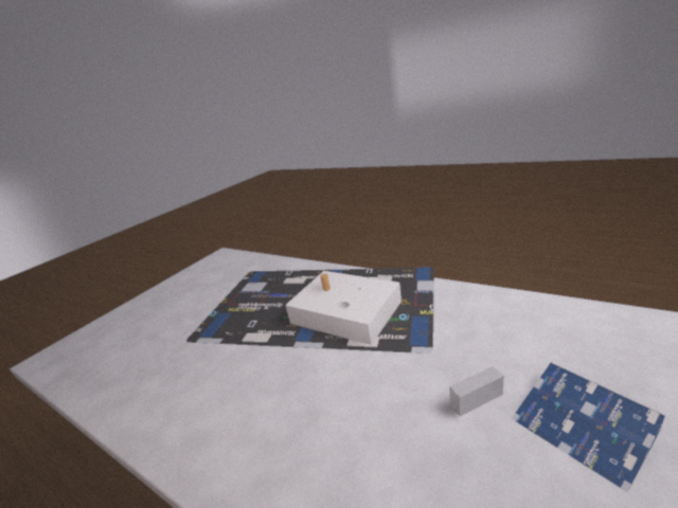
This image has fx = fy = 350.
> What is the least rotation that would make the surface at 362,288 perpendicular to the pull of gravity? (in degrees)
0
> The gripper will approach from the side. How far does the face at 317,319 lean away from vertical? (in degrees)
0
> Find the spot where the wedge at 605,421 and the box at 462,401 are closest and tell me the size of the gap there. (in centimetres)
2.9
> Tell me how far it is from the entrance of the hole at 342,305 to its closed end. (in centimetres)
1.3
